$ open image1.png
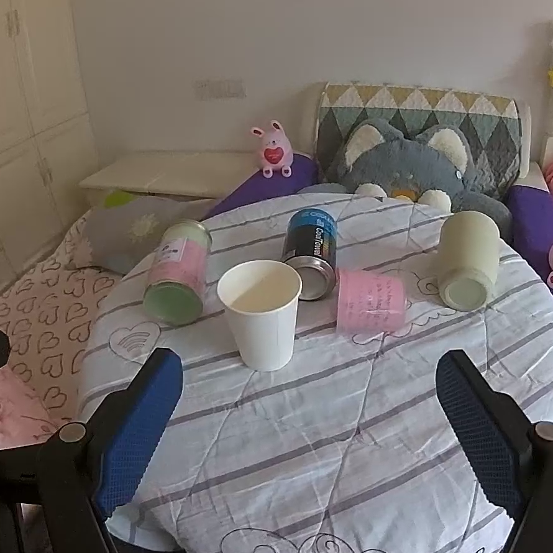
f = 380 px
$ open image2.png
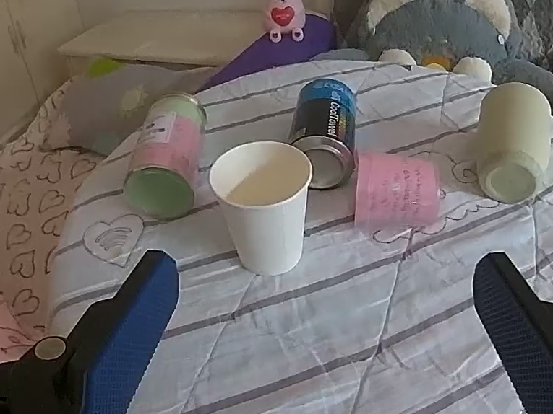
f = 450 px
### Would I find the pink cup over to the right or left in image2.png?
right

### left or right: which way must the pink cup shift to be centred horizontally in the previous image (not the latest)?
left

